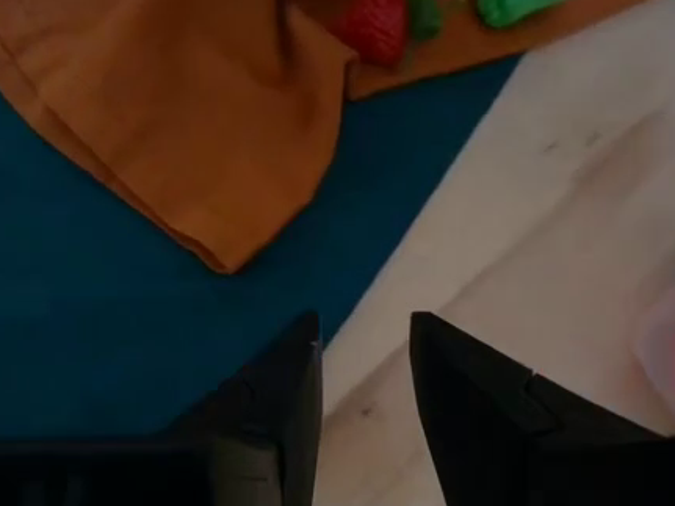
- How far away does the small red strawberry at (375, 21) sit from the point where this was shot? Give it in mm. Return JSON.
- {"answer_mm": 207}
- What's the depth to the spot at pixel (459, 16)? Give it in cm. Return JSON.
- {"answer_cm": 23.8}
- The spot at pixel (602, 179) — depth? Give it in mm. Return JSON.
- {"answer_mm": 242}
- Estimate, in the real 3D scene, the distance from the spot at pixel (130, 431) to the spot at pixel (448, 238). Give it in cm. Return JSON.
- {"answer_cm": 14.5}
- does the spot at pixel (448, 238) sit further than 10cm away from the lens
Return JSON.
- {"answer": true}
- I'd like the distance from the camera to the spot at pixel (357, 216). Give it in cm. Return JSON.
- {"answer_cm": 21.1}
